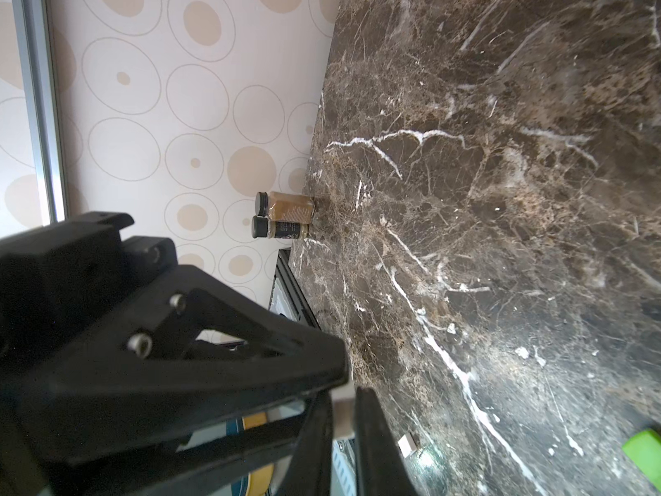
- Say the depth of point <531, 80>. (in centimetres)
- Its depth is about 20.1 cm.
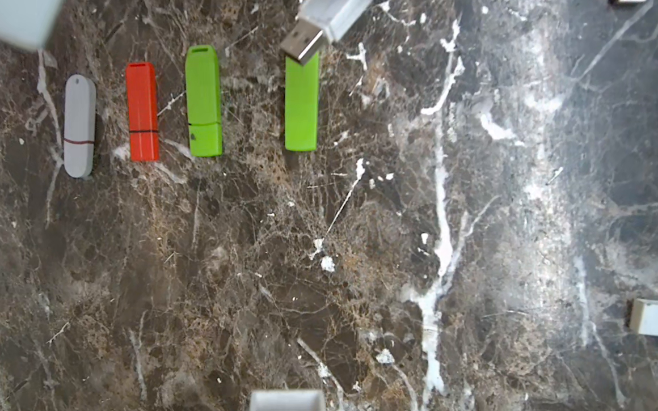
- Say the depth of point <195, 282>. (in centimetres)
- Its depth is about 23.9 cm.
